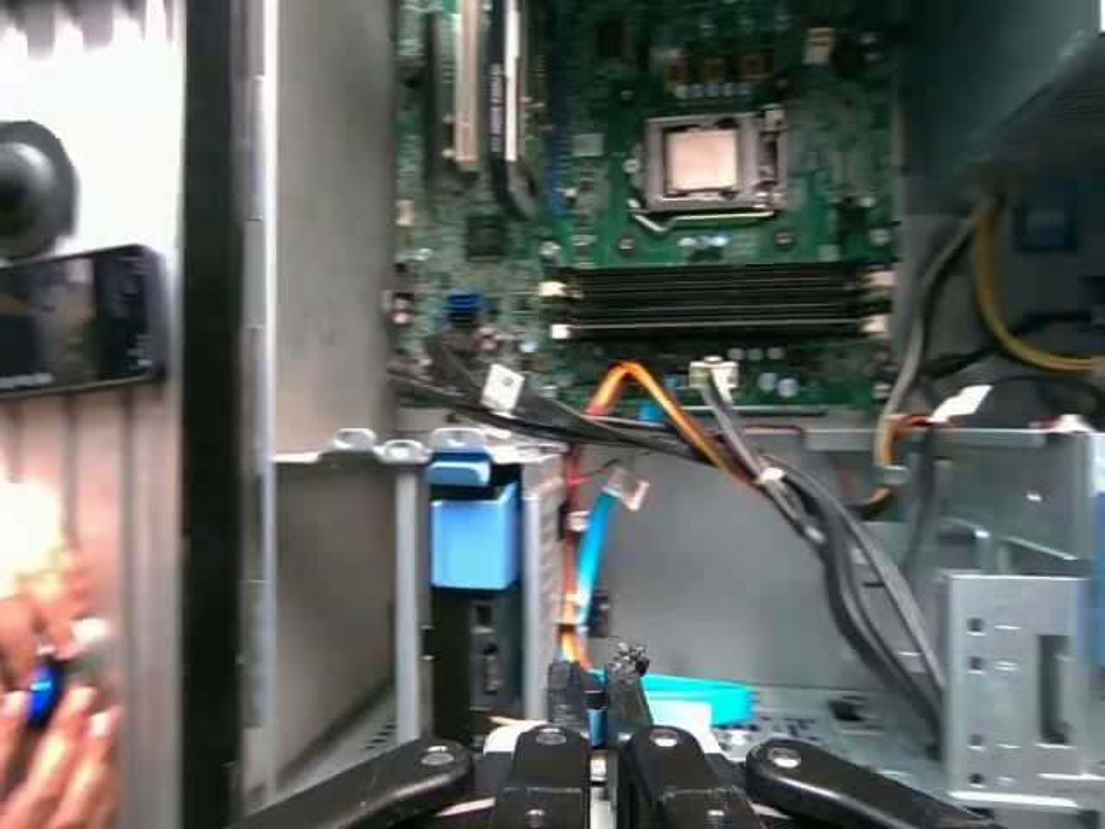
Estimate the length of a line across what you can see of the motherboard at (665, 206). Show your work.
Actual size ≈ 24.5 cm
Opposite edges: (397, 206), (893, 206)
Apparent size = 893 − 397 = 496 px
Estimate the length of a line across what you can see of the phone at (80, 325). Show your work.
Actual size ≈ 7.7 cm
Opposite edges: (73, 256), (87, 387)
Apparent size = √((87 − 73)² + (387 − 256)²) = 132 px
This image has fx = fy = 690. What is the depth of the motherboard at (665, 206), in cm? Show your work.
Distance = focal length × actual size ÷ apparent size = 690 × 24.5 ÷ 496 = 34.1 cm
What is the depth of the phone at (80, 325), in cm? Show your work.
Distance = focal length × actual size ÷ apparent size = 690 × 7.7 ÷ 132 = 40.2 cm
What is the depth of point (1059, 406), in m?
0.315
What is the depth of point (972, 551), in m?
0.239
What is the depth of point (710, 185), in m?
0.328
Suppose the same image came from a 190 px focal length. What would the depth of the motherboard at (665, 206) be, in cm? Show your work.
Distance = focal length × actual size ÷ apparent size = 190 × 24.5 ÷ 496 = 9.4 cm
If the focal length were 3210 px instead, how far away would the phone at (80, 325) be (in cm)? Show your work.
Distance = focal length × actual size ÷ apparent size = 3210 × 7.7 ÷ 132 = 187.2 cm
